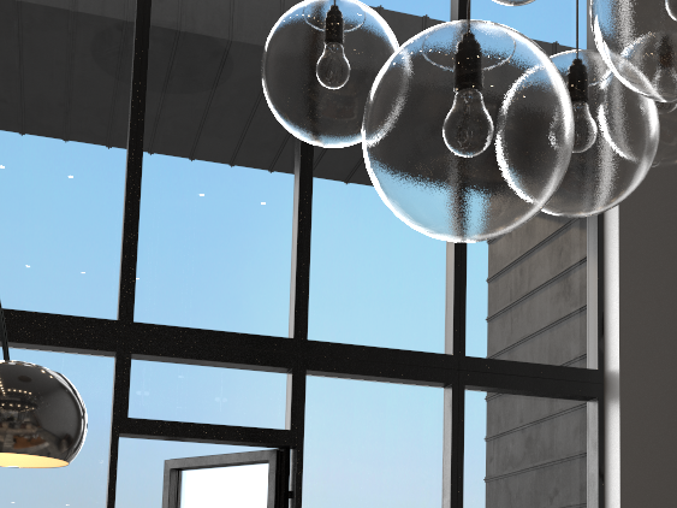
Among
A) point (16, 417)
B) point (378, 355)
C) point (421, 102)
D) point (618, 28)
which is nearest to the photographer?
point (421, 102)

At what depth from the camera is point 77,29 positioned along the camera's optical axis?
5.61 meters

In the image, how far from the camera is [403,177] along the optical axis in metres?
1.17

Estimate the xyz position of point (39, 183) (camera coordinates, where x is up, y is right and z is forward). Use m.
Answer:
(0.32, -1.44, 5.31)

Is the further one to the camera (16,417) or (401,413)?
(401,413)

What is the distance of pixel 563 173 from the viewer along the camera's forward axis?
1.20m

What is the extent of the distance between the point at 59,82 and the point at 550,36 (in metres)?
2.77

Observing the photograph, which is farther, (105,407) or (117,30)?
(117,30)

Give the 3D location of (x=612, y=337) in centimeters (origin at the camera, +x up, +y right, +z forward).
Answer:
(-45, 149, 569)

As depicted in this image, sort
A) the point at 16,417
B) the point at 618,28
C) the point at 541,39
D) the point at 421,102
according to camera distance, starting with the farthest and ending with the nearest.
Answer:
1. the point at 541,39
2. the point at 16,417
3. the point at 618,28
4. the point at 421,102

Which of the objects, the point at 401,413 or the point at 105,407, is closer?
the point at 105,407

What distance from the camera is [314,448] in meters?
5.26

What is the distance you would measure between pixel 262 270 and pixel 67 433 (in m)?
3.24

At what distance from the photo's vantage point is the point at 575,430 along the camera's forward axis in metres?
5.69

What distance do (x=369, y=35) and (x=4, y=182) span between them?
3856mm

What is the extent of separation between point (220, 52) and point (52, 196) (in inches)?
46.6

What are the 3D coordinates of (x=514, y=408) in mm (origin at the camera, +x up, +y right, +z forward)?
(-825, 950, 5631)

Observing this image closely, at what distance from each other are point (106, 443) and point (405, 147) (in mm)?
4151

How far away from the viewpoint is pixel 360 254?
18.6 ft

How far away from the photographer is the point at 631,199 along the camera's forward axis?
5.91 meters

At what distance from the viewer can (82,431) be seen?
2324mm

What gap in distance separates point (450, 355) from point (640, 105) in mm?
4037

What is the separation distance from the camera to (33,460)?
2452 mm
